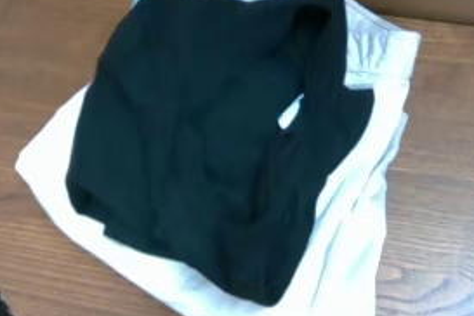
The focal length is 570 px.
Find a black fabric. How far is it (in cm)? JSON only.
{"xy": [197, 179], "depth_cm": 41.3}
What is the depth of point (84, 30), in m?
0.625
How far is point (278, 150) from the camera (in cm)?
41.5
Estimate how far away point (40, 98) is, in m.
0.594
